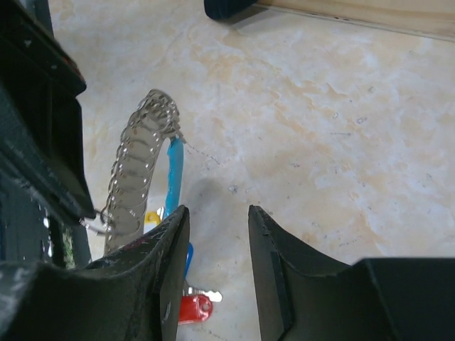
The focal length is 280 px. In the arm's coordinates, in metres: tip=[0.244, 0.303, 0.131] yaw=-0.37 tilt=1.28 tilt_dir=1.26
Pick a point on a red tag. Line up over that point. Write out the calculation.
Red tag: pixel (196, 308)
Going straight down, the gripper lands at: (247, 244)
Error right in the picture: about -0.047 m
Error up in the picture: about -0.055 m
Picture right, in the arm's axes = (cos(yaw), sin(yaw)) = (cos(-0.37), sin(-0.37)) = (0.932, -0.362)
Picture up, in the arm's axes = (-sin(yaw), cos(yaw)) = (0.362, 0.932)
Move = error right * picture right + error up * picture up = -0.047 * (0.932, -0.362) + (-0.055) * (0.362, 0.932) = (-0.064, -0.034) m
Goal = tip + move = (0.244, 0.303) + (-0.064, -0.034) = (0.180, 0.269) m
Distance to move = sqrt((-0.064)^2 + (-0.034)^2) = 0.072 m
Lined up to begin with (within 0.02 m)? 0.072 >= 0.02, so no
